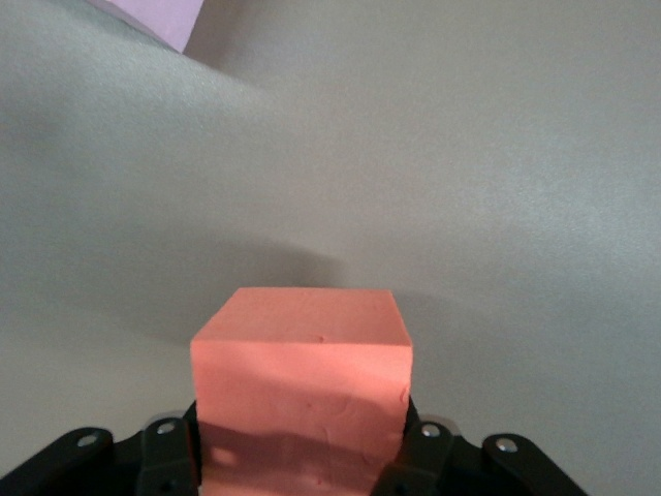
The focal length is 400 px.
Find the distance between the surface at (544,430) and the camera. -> 22.7 cm.
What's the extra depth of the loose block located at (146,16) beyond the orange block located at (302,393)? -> 4.4 cm.
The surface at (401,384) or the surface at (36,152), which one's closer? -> The surface at (401,384).
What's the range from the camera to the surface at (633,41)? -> 18.6 cm.
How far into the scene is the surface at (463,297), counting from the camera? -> 21.5 cm.
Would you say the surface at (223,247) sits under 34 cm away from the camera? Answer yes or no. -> Yes.
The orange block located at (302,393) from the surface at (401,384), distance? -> 2.8 cm.
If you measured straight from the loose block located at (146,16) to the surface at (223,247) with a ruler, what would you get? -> 10.9 cm.
